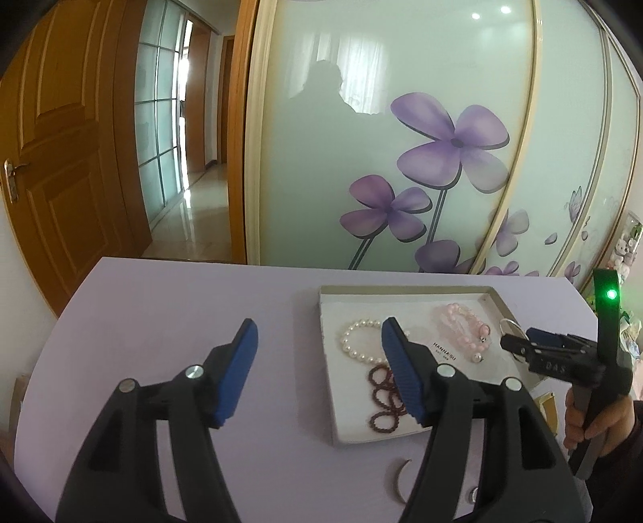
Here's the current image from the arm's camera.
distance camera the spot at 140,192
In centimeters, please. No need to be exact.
132cm
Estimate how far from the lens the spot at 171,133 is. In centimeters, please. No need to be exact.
181cm
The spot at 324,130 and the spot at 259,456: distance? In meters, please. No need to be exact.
0.62m
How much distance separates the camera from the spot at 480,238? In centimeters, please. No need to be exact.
77cm
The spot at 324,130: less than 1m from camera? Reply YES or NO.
YES
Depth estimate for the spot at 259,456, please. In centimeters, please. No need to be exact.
16cm
